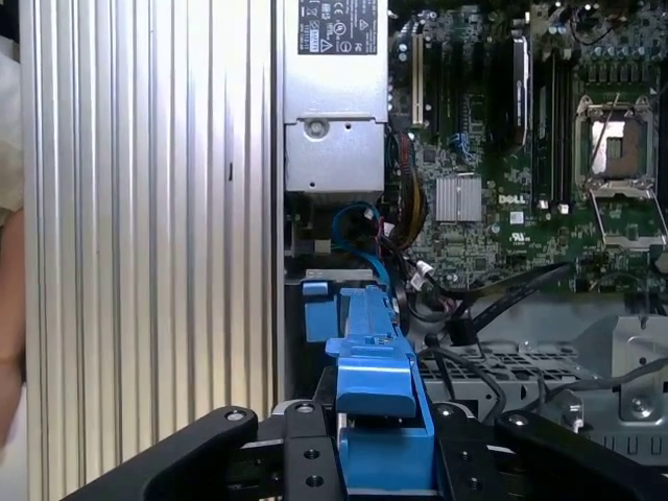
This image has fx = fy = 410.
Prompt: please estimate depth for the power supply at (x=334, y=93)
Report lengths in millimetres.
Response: About 257 mm.

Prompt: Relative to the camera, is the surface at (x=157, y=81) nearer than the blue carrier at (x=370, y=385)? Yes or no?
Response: No.

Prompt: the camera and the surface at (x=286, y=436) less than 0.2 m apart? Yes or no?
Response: Yes.

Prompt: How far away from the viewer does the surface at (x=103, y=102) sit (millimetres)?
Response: The camera is 421 mm from the surface at (x=103, y=102).

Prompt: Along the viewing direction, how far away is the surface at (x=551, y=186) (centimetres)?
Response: Close to 38.3 cm.

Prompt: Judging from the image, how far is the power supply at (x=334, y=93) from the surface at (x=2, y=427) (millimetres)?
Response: Roughly 586 mm in a straight line.

